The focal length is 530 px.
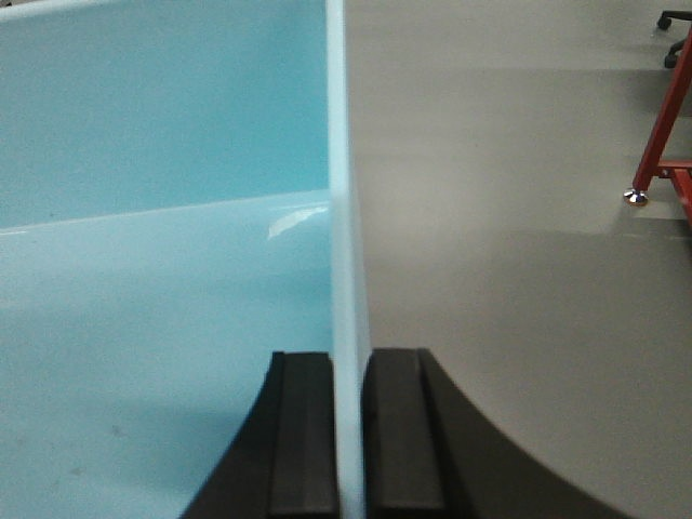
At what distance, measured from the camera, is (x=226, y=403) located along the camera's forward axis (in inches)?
9.87

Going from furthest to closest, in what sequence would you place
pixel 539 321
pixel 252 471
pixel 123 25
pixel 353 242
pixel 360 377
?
pixel 539 321, pixel 123 25, pixel 353 242, pixel 360 377, pixel 252 471

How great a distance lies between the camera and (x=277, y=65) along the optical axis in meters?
0.247

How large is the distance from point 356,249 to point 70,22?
0.580 feet

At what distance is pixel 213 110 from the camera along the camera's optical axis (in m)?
0.257

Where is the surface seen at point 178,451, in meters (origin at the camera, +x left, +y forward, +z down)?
(0.077, 0.246, 0.095)

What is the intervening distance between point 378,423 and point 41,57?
9.65 inches

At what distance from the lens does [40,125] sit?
0.257 metres

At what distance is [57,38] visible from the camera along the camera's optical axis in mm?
244

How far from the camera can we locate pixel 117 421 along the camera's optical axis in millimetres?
249

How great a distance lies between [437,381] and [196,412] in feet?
0.600

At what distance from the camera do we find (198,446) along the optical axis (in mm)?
247

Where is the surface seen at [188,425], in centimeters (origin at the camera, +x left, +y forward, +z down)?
(7.4, 24.9, 8.4)

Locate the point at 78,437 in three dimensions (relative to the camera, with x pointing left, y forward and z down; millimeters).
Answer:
(122, 244, 88)

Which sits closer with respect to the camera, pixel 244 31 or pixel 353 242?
pixel 353 242

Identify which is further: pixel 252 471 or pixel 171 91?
pixel 171 91

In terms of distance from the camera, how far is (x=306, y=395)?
10.0 centimetres

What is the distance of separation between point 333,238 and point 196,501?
0.076 meters

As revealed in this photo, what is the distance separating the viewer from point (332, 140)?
0.154m

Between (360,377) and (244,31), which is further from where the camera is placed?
(244,31)

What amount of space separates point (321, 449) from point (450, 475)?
0.87 inches

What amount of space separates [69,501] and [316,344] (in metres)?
0.127

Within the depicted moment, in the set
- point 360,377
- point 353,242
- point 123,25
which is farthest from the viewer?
point 123,25
